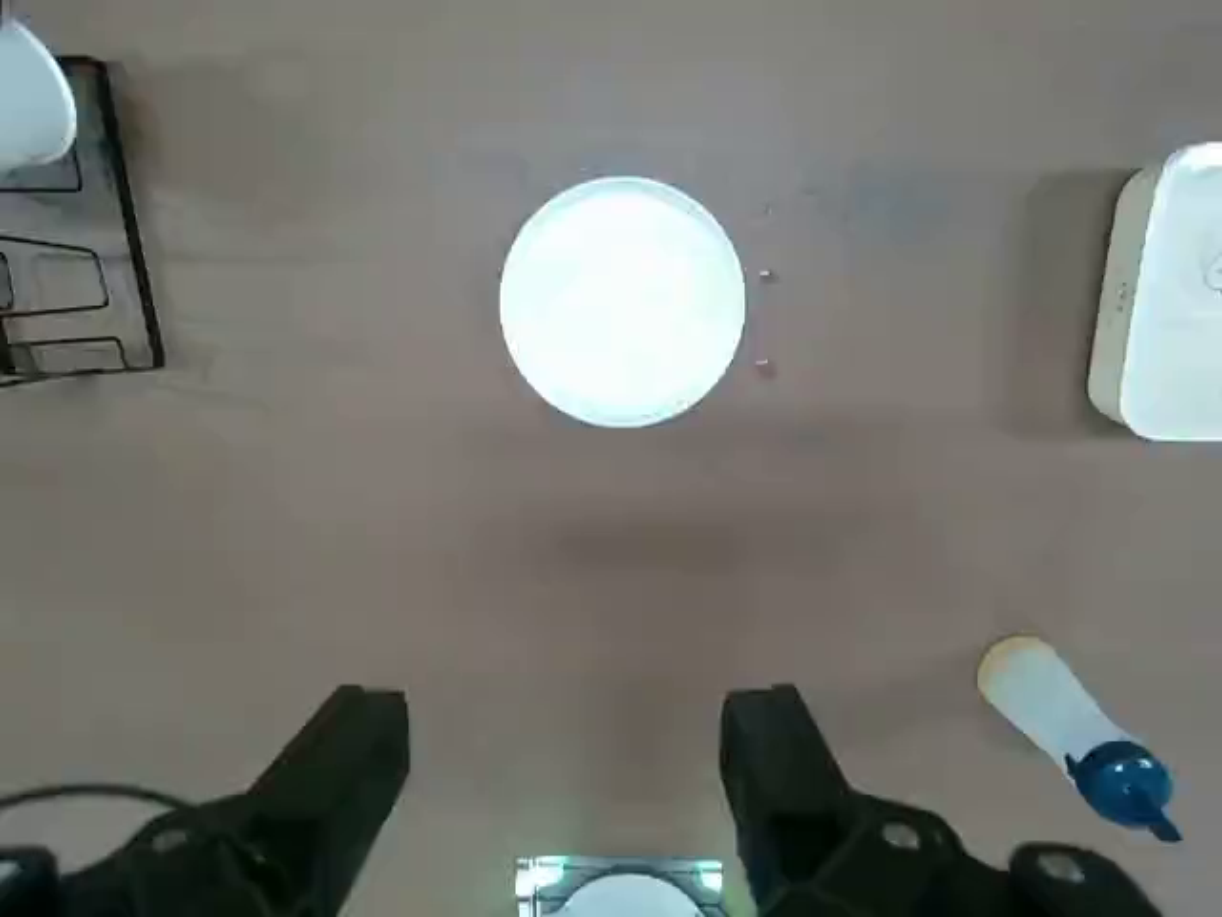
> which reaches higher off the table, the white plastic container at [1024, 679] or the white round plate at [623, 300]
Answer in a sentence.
The white plastic container is taller.
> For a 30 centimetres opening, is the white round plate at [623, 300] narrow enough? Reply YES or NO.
YES
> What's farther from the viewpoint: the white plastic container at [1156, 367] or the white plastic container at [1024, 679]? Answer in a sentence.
I think the white plastic container at [1024, 679].
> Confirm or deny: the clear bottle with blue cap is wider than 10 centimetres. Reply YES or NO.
NO
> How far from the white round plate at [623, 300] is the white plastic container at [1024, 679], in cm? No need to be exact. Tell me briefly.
About 44 centimetres apart.
